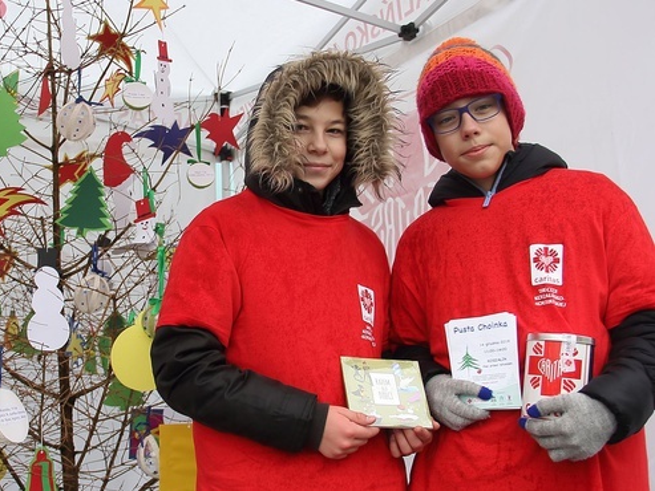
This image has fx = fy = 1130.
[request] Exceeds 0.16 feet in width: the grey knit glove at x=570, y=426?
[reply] Yes
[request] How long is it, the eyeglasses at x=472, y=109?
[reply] 0.5 feet
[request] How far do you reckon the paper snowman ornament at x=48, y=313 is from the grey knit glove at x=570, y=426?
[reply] 3.9 feet
